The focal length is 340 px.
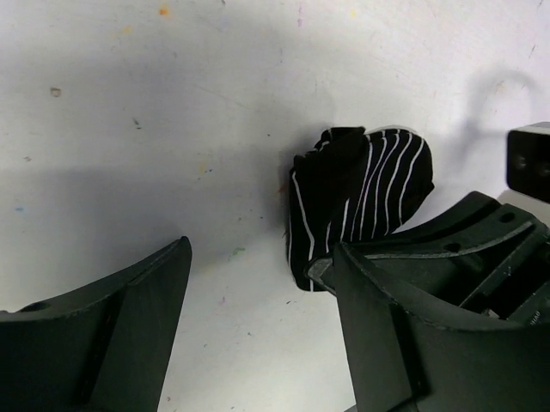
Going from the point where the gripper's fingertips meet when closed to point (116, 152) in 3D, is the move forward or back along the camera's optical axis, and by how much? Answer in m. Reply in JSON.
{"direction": "back", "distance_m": 0.029}

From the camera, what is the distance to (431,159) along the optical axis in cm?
22.9

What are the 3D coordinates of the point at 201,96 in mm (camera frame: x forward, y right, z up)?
(130, -28, 43)

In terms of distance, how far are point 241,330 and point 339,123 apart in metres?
0.132

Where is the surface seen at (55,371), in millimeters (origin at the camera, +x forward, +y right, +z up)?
(62, -40, -30)

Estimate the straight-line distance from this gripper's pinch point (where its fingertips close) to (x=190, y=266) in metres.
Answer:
0.033

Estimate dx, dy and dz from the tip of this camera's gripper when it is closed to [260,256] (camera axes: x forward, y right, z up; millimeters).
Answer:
(35, -1, -9)

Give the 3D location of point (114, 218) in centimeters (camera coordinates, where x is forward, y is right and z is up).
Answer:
(12.9, -6.1, -0.4)

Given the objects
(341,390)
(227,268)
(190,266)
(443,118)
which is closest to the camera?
(190,266)

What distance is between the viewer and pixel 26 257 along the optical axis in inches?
4.57

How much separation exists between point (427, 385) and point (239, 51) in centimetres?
12.5

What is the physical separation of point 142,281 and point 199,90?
7.4 centimetres

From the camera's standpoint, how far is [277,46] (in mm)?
140

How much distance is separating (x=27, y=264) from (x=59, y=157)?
41 millimetres

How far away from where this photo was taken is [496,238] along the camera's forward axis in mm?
173

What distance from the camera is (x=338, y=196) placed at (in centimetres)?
17.3

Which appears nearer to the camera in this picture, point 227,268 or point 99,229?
point 99,229

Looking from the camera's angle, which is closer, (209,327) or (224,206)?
(224,206)

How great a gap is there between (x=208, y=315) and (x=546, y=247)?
0.181 metres

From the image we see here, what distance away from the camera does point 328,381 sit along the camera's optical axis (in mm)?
297

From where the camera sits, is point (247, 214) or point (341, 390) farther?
point (341, 390)

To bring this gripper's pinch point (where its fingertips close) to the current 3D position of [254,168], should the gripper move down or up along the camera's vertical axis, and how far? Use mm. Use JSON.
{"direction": "up", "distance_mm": 36}

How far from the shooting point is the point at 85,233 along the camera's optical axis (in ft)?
0.410

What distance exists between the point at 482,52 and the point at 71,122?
0.848ft

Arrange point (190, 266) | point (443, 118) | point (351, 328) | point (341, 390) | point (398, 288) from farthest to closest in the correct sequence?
1. point (341, 390)
2. point (443, 118)
3. point (190, 266)
4. point (351, 328)
5. point (398, 288)

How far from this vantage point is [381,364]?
0.272 ft

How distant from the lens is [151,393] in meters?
0.107
